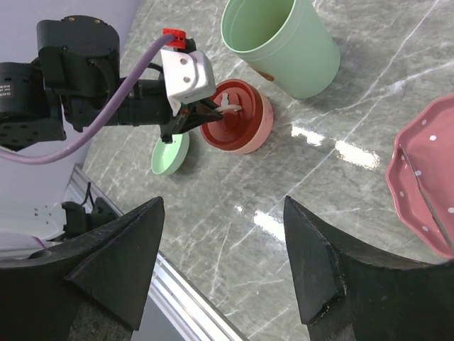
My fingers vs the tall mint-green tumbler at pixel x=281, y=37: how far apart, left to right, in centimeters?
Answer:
It comes to 5.7 centimeters to the right.
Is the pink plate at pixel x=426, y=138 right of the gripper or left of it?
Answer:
Confirmed: right.
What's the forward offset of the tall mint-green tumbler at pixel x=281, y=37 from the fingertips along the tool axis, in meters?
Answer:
The tall mint-green tumbler at pixel x=281, y=37 is 0.226 meters ahead.
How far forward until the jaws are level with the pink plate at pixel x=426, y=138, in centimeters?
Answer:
Close to 15.8 centimeters.
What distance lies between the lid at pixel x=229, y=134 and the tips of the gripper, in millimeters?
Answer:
About 308 millimeters straight-line.
